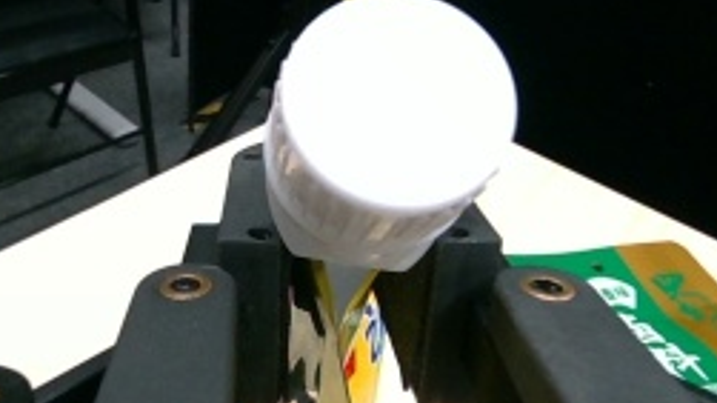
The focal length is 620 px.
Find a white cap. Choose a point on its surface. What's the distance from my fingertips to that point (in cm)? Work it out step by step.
Where the fingertips would meet: at (343, 205), depth: about 11.2 cm
White cap: at (392, 118), depth: about 6.5 cm
Forward = object depth - fingertip depth = 6.5 - 11.2 = -4.7 cm
Right of the fingertips: about 0.1 cm
Down from the fingertips: about -1.0 cm
Straight-line distance = sqrt(forward^2 + right^2 + down^2) = sqrt((-4.7)^2 + 0.1^2 + (-1.0)^2) = 4.8 cm
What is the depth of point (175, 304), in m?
0.071
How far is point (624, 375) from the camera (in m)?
0.061
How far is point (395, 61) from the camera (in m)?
0.066
